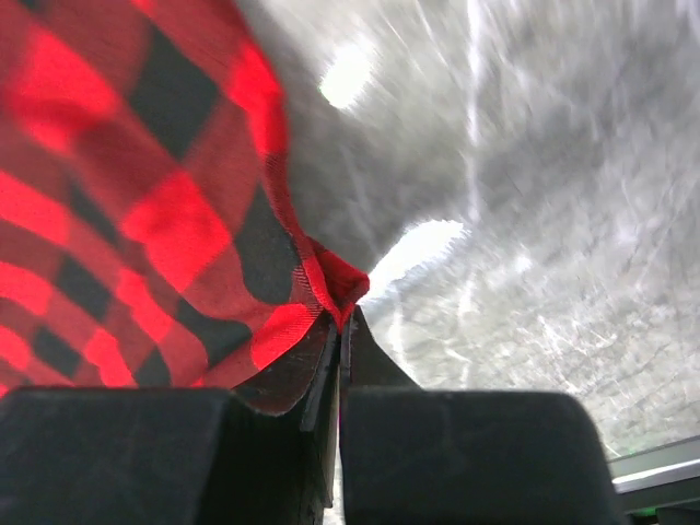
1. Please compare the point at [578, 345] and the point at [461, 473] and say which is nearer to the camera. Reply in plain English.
Weighing the point at [578, 345] against the point at [461, 473] for camera distance, the nearer is the point at [461, 473].
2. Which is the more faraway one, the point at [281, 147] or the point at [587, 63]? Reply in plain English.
Of the two, the point at [281, 147] and the point at [587, 63], the farther is the point at [281, 147].
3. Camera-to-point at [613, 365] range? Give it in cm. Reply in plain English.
In this image, the depth of the point at [613, 365] is roughly 17.9 cm.
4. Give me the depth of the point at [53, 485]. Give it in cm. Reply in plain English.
The distance from the camera to the point at [53, 485] comes out to 3.0 cm.
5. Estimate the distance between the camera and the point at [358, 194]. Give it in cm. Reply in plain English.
From the viewpoint of this photo, the point at [358, 194] is 17.4 cm away.
